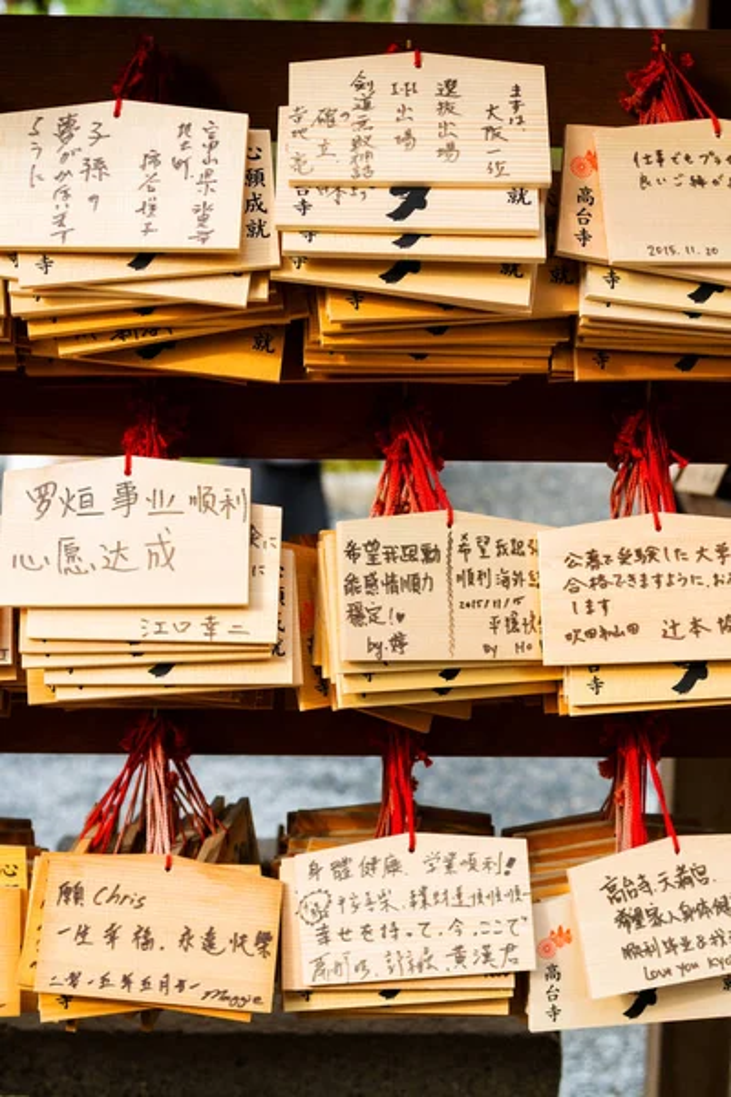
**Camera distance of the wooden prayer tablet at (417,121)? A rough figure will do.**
I'd say 43in.

